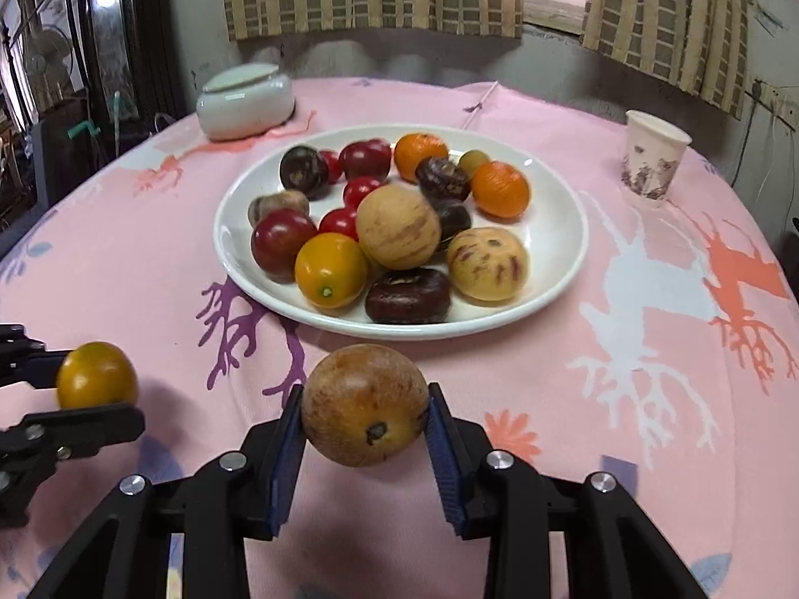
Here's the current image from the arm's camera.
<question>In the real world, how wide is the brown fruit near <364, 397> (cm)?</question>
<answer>3.9 cm</answer>
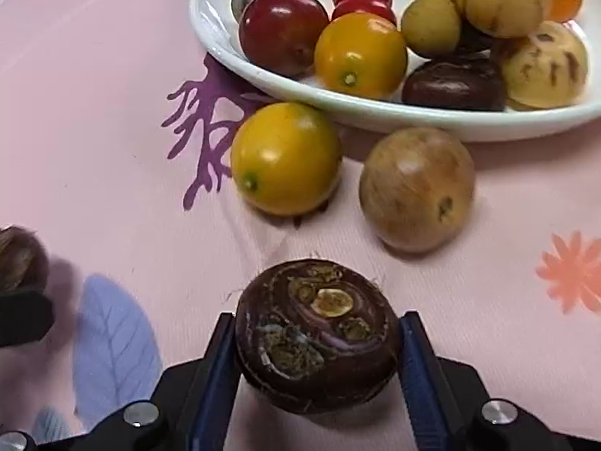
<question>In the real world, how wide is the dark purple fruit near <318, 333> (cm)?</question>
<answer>3.9 cm</answer>
